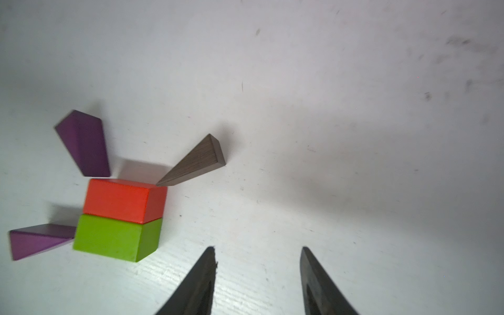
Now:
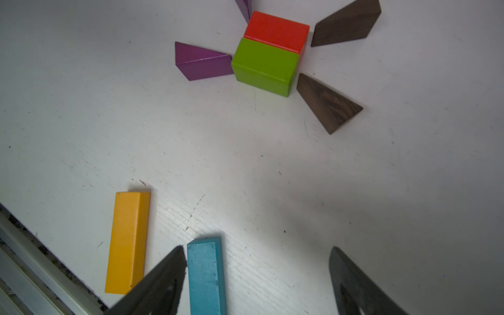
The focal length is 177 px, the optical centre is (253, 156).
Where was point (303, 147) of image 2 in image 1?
hidden
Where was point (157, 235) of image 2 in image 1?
out of view
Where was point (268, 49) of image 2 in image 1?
[109, 224]
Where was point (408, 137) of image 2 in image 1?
[280, 271]
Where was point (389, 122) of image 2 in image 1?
[260, 258]
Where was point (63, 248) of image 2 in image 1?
out of view
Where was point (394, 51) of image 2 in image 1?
[254, 174]
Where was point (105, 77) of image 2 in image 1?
out of view
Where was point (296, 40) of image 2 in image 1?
[136, 209]
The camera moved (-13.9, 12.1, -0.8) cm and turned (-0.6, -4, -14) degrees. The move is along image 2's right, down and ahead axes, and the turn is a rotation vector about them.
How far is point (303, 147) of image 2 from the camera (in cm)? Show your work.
In image 1: hidden, so can't triangulate
Depth by eye ≈ 18.3 cm
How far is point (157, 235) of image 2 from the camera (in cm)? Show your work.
In image 1: out of view, so can't triangulate
Depth by eye ≈ 18.8 cm
